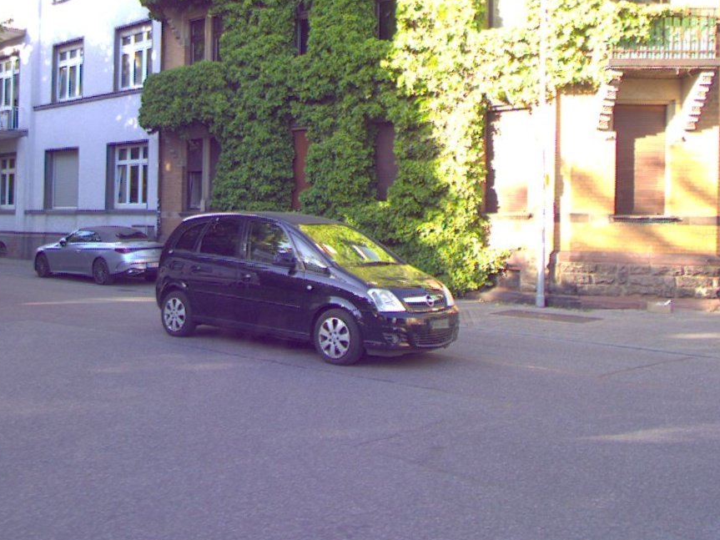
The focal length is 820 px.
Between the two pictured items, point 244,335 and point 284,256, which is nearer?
point 284,256

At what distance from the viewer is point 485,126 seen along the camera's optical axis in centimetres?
1779

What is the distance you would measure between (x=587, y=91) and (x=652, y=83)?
1185mm

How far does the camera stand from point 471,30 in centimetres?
1709

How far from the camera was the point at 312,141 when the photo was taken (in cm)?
1956

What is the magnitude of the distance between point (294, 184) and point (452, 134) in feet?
16.4

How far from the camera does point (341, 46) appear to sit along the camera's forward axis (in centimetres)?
1892

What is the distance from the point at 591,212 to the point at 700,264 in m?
2.12

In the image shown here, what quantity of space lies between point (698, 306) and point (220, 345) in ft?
33.4

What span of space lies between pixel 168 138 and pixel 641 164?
12.5 m

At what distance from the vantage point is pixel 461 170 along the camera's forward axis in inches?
693

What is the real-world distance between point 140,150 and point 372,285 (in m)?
21.5

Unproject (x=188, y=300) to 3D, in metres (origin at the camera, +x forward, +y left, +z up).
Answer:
(10.52, 2.23, -0.39)

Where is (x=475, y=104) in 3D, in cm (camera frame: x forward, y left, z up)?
(1763, -230, 330)

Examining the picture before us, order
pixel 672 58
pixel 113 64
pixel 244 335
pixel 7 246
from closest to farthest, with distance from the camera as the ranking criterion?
pixel 244 335 < pixel 672 58 < pixel 113 64 < pixel 7 246

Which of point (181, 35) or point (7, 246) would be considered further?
point (7, 246)

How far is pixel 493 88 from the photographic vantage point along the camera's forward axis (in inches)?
673

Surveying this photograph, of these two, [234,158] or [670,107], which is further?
[234,158]

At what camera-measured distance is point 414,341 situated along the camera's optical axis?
9.06 m

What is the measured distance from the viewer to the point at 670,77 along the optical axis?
1678 centimetres

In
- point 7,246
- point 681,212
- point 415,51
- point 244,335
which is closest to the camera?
point 244,335

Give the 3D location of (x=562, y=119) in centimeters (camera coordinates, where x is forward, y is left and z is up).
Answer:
(1662, -377, 278)

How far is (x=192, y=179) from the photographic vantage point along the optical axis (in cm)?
2387
